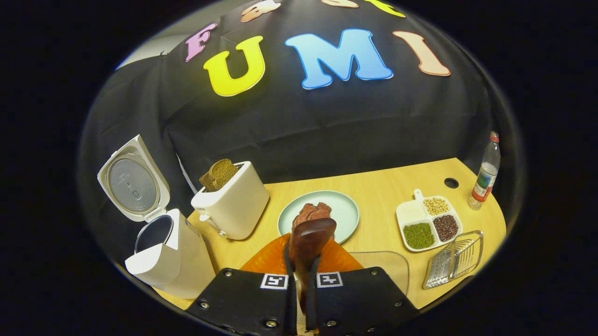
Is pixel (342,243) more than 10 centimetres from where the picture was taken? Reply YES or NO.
YES

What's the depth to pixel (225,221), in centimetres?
32.6 centimetres

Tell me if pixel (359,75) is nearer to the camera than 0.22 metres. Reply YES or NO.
NO

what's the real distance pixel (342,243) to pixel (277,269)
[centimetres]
26.1 centimetres

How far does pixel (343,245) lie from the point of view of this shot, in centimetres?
28.2 centimetres

